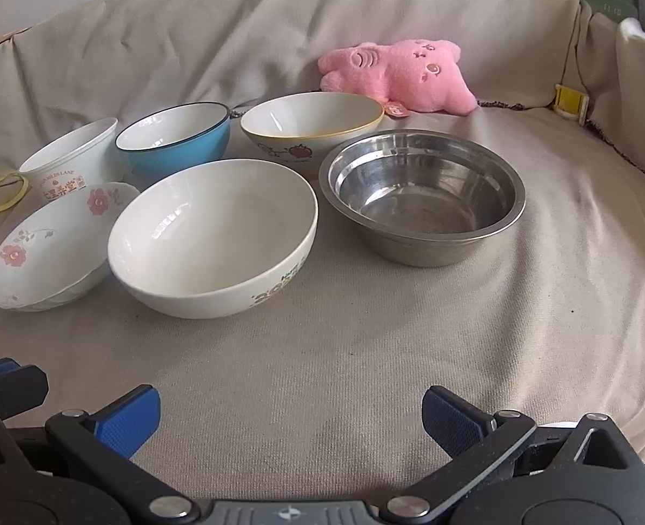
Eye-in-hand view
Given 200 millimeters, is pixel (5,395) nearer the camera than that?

yep

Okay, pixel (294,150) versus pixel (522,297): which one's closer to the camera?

It's pixel (522,297).

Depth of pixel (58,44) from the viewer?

Estimated at 539 millimeters.

